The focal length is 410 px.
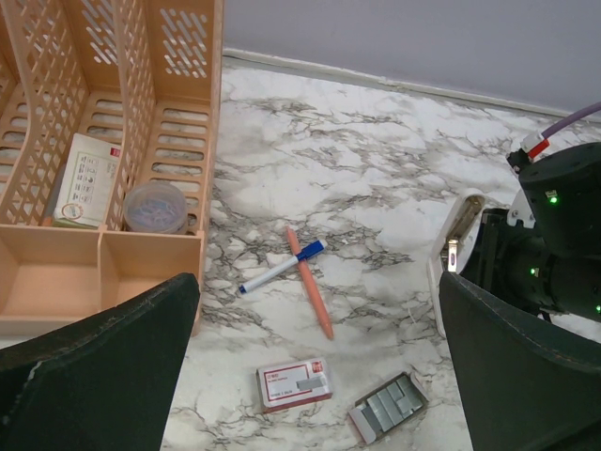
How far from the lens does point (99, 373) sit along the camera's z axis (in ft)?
0.295

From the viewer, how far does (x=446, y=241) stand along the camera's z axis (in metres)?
0.467

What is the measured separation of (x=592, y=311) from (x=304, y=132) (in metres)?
0.430

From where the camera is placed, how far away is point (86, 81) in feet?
1.734

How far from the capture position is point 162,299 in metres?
0.122

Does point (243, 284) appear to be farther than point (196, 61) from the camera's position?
No

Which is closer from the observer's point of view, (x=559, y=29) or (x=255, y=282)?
(x=255, y=282)

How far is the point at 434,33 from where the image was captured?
651 millimetres

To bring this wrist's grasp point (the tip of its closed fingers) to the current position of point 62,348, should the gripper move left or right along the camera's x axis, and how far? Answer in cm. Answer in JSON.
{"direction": "left", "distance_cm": 5.3}

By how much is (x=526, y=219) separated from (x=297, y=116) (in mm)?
367

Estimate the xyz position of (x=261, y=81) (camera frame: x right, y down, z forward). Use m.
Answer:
(-0.058, -0.221, 0.632)

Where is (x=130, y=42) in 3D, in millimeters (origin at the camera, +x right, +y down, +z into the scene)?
(-165, -178, 412)

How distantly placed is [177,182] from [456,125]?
1.517 ft

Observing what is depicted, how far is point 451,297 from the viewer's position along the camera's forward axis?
0.130 m

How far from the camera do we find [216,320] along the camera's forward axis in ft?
1.389

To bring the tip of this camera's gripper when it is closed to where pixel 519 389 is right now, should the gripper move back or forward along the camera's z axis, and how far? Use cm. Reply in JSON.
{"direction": "back", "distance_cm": 6.7}

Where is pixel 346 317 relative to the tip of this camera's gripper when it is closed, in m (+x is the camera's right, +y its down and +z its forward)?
(0.045, 0.082, 0.302)

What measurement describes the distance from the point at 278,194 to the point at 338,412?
0.868 ft

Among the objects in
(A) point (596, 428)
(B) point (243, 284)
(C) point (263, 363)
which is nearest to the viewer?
(A) point (596, 428)

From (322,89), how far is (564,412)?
0.636 metres

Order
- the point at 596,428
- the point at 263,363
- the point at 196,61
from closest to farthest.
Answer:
the point at 596,428
the point at 263,363
the point at 196,61

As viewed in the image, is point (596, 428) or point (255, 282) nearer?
point (596, 428)

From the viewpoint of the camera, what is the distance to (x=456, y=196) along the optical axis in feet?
1.912

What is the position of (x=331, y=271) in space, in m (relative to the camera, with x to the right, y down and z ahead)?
(0.037, 0.054, 0.479)

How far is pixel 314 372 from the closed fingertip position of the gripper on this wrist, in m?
0.277

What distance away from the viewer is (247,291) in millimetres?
444

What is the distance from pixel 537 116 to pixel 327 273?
0.566 metres
